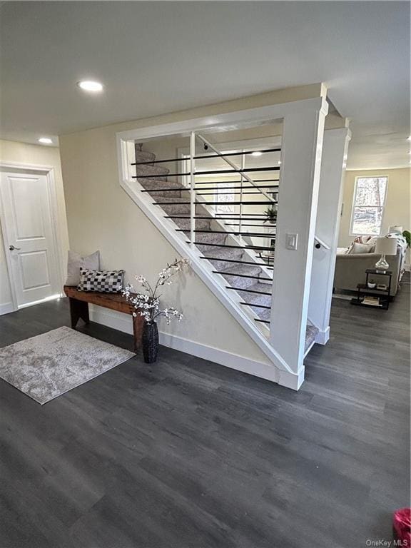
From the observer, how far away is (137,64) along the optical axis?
1.72m

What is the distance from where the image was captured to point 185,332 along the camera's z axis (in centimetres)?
308

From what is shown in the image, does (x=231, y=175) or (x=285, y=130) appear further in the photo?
(x=231, y=175)

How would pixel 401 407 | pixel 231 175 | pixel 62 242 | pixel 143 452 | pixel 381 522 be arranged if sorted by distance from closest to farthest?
pixel 381 522, pixel 143 452, pixel 401 407, pixel 62 242, pixel 231 175

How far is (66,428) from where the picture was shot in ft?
6.68

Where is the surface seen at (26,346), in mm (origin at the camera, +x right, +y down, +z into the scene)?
(-1968, 797, 3182)

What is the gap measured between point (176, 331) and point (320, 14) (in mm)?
2708

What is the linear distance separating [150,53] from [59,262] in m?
3.97

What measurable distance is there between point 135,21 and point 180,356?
265 cm

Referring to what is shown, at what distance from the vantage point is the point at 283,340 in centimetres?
244

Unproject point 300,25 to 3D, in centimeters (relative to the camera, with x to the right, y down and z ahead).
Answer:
(44, -114, 132)

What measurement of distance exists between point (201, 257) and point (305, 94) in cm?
156

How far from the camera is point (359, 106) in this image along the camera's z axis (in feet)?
8.19

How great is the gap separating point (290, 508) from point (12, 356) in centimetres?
285

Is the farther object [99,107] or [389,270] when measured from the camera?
[389,270]

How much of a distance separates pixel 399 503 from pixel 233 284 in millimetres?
1895

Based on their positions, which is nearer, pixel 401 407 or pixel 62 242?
pixel 401 407

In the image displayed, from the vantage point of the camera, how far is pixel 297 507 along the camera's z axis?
59.2 inches

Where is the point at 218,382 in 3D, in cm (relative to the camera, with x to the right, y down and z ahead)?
(12, 96, 256)

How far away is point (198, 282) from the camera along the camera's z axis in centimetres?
286

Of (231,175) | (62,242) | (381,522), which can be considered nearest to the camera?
(381,522)

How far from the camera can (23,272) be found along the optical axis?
171 inches

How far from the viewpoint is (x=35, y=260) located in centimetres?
450
